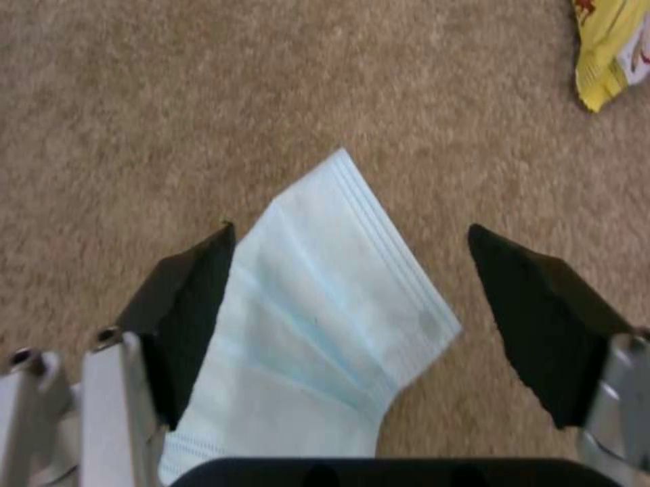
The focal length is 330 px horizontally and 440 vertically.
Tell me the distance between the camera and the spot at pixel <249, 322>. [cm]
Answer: 14.7 centimeters
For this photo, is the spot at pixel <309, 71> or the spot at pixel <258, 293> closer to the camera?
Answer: The spot at pixel <258, 293>
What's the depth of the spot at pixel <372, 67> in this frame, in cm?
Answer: 18.8 centimeters
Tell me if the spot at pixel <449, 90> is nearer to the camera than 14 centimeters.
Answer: No
